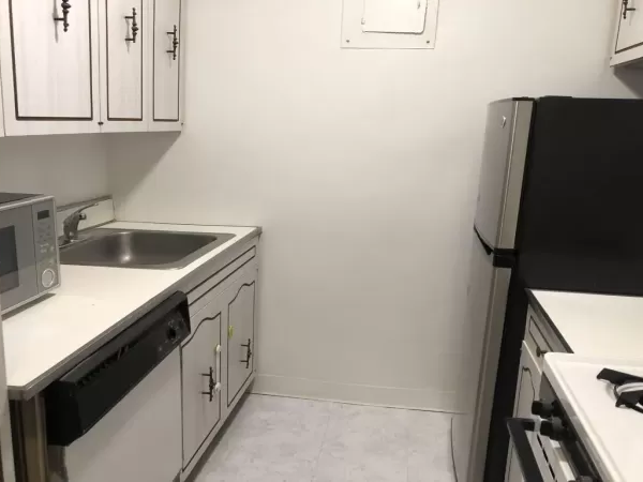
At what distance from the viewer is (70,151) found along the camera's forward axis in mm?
2491

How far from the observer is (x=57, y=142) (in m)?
2.38

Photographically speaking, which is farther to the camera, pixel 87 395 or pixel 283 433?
pixel 283 433

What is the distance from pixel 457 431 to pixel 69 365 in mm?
1695

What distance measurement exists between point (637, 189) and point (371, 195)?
1.18 meters

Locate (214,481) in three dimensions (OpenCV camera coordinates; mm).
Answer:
(-428, 964, 2269)

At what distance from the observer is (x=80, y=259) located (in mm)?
2242

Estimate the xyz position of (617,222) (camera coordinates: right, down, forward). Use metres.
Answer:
(0.93, -0.06, 1.83)

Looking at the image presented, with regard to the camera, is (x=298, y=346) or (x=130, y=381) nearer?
(x=130, y=381)

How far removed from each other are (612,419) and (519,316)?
797 millimetres

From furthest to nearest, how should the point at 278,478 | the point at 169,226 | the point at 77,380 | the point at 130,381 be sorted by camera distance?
the point at 169,226, the point at 278,478, the point at 130,381, the point at 77,380

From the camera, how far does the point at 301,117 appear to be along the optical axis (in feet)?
8.82

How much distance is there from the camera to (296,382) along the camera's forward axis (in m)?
2.98

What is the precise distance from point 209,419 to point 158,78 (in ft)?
4.70

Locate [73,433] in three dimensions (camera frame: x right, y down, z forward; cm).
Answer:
(-54, 41, 121)

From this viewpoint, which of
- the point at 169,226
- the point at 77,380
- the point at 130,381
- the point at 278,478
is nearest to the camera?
the point at 77,380

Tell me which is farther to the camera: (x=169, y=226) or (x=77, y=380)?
(x=169, y=226)

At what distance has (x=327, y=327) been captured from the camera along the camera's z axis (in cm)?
290

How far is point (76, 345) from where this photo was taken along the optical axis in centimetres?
129

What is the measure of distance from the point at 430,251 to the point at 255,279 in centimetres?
86

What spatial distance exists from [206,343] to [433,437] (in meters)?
1.21

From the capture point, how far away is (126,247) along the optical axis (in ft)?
8.61

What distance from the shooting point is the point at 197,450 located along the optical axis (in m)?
2.16
